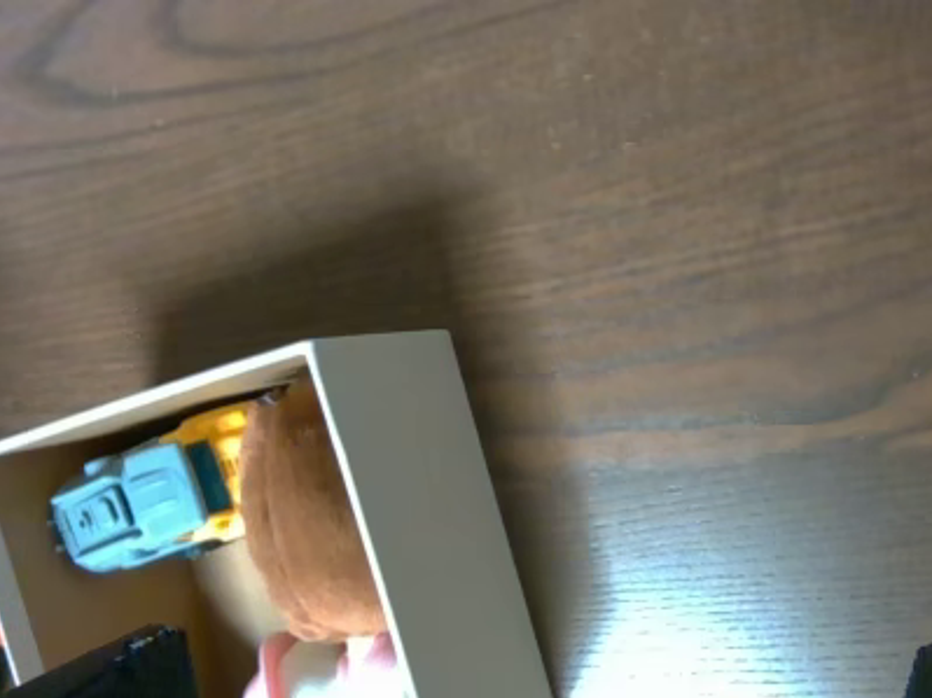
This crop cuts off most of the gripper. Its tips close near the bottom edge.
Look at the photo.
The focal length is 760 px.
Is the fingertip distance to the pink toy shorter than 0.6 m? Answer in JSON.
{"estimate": true}
